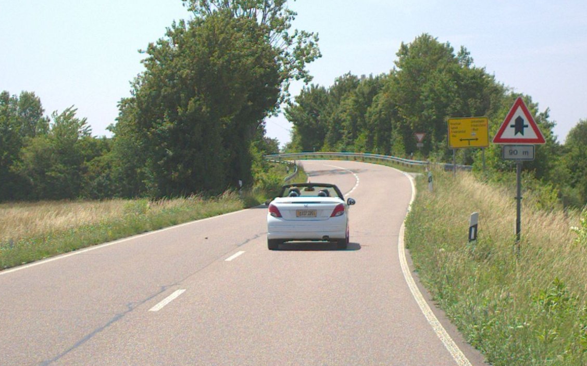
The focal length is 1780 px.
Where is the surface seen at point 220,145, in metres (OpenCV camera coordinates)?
(-3.10, -1.57, 76.12)

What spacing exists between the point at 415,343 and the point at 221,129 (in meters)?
59.6

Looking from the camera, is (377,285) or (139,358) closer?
(139,358)

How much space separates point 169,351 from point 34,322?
3.65 m

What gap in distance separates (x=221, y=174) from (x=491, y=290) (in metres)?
55.6

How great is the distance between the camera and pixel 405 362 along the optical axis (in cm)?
1537

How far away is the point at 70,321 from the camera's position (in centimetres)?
1938

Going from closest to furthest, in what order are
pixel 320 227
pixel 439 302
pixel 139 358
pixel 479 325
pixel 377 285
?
pixel 139 358 → pixel 479 325 → pixel 439 302 → pixel 377 285 → pixel 320 227

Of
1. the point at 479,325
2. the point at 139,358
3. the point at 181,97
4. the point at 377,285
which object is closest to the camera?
the point at 139,358

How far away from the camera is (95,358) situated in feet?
51.1

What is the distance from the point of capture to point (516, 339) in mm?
15685

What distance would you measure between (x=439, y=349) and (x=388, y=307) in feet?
16.7

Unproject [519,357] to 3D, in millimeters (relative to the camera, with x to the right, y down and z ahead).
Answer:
(1855, 1430, 14689)

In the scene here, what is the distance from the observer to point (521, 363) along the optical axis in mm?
14512

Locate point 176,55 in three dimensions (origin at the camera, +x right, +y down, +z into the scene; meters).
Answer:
(-5.05, -5.47, 77.18)

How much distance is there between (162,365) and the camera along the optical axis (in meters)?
15.0

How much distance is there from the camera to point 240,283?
26208 mm

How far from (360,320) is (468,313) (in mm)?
1194

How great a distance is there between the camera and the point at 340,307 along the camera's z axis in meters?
21.7

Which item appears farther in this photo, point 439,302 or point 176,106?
point 176,106

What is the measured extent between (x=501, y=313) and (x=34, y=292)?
8579 millimetres

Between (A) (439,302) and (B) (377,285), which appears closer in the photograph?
(A) (439,302)

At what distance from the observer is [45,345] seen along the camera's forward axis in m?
16.6
